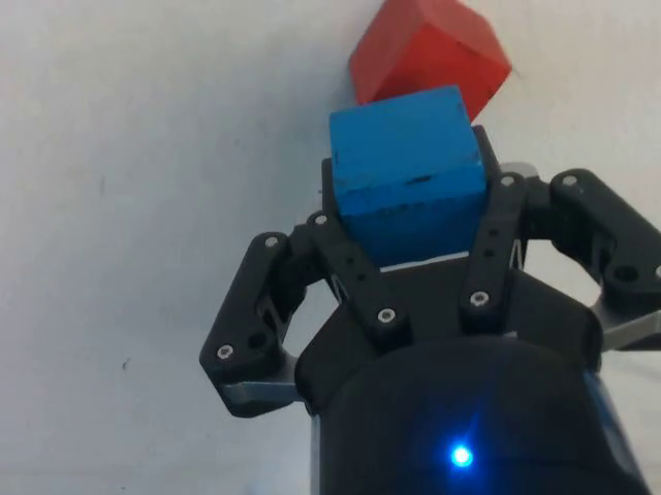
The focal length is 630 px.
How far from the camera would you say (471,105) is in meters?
0.28

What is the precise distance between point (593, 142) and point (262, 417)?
1.139 feet

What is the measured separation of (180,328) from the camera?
1.484 feet

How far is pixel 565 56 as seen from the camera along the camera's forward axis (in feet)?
1.05

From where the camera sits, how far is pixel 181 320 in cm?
44.6

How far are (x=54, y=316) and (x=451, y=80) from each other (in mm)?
313

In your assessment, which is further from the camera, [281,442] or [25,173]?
[281,442]

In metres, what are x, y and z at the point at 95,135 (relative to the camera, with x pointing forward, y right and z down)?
(0.331, -0.124, -0.064)

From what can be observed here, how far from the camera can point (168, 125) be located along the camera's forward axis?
0.33m

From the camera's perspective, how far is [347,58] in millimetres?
311

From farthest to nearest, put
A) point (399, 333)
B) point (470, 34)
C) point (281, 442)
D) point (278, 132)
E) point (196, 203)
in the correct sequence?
point (281, 442), point (196, 203), point (278, 132), point (470, 34), point (399, 333)

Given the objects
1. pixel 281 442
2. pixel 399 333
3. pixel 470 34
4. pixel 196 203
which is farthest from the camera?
pixel 281 442

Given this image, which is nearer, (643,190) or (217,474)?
(643,190)

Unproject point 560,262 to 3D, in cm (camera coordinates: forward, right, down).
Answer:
(43.1, 15.6, 0.3)

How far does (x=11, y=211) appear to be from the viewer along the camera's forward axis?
36.3 cm

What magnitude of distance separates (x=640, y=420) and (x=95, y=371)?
0.49 metres

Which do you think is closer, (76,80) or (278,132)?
(76,80)

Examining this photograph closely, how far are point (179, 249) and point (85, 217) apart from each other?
0.188 feet

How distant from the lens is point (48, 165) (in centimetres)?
34.3

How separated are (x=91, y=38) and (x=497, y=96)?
204mm

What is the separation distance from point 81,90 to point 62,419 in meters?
0.32

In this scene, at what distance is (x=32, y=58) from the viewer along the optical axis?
29.8 cm

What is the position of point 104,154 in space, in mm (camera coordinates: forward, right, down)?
(340, -122, -56)
